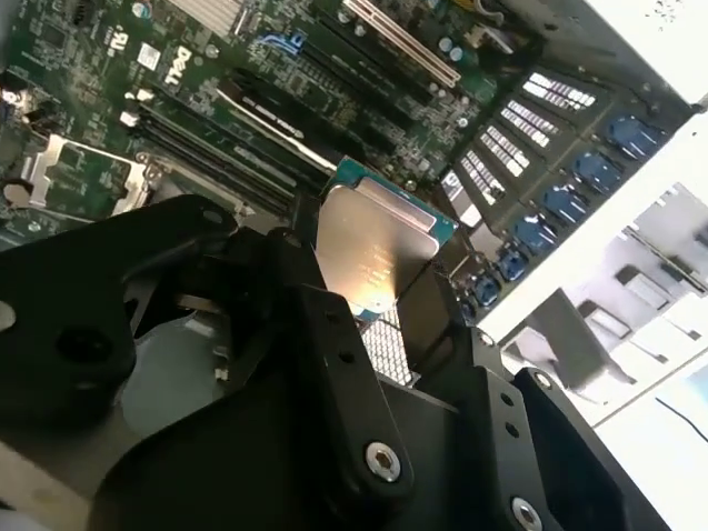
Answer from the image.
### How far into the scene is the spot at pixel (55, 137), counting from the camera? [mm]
277 mm

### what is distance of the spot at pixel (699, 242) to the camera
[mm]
385 mm

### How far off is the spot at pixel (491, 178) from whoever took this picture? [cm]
26.3 cm

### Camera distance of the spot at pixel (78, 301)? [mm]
68 mm

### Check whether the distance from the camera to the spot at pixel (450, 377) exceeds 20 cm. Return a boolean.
false

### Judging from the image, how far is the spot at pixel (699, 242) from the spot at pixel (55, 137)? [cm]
51.2 cm

